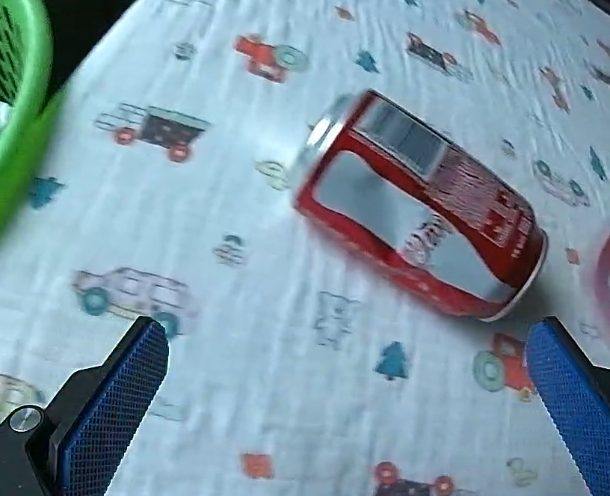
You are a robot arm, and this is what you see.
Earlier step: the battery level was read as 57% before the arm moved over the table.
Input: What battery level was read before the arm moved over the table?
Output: The battery level was read as 57%.
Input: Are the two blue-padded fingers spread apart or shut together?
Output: Spread apart, so open
Input: Estimate how far from the lens pixel (112, 344) is.
Output: 17.9 cm
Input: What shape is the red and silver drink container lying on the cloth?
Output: A cylinder, somewhat dented
Input: how far between the dented red soda can located at (419, 208) and pixel (546, 467)
Output: 16.4 cm
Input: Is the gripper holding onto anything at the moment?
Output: No, the gripper isn't holding anything.
